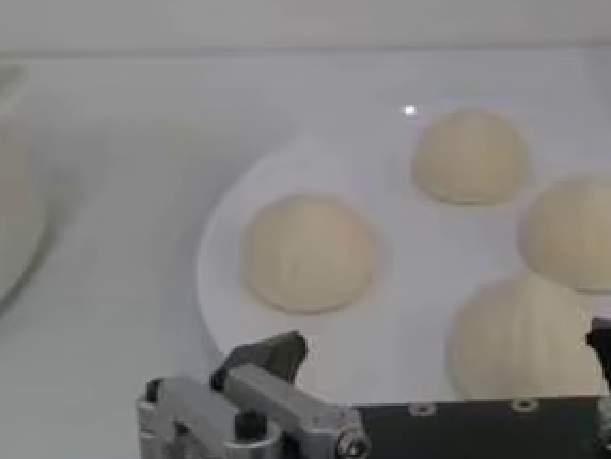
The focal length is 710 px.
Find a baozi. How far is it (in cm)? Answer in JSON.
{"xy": [308, 250], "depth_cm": 43.4}
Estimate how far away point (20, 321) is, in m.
0.406
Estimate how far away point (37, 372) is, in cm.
37.2
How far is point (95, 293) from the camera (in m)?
0.425
